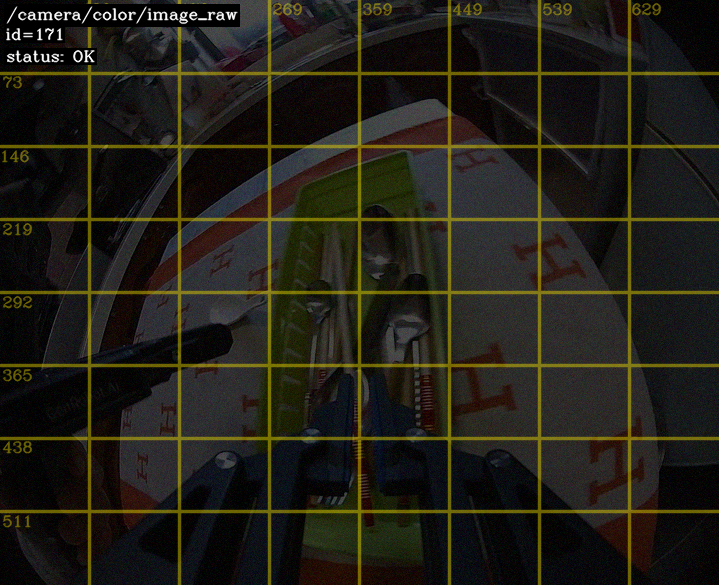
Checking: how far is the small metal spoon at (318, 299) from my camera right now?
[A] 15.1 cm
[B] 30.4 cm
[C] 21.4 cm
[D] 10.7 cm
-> C
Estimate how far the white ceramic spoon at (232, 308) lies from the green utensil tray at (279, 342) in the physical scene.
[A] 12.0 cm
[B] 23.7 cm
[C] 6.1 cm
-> A
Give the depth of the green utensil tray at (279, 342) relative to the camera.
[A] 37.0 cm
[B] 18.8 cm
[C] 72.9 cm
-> B
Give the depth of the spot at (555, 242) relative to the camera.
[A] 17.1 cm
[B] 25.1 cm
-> A
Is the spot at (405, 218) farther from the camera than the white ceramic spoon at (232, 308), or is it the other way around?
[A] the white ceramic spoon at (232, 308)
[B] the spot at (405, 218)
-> A
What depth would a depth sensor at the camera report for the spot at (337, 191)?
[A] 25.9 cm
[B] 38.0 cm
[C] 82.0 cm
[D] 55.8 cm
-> A
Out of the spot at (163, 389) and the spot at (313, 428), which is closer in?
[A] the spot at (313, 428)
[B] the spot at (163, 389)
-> A
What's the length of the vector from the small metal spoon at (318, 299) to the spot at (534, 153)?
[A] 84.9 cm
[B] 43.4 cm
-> A
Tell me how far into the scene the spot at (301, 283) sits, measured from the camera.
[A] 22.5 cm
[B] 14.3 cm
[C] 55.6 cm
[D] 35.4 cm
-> A
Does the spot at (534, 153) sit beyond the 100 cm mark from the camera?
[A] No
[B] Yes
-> A
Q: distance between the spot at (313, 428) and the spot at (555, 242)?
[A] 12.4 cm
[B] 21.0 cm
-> B
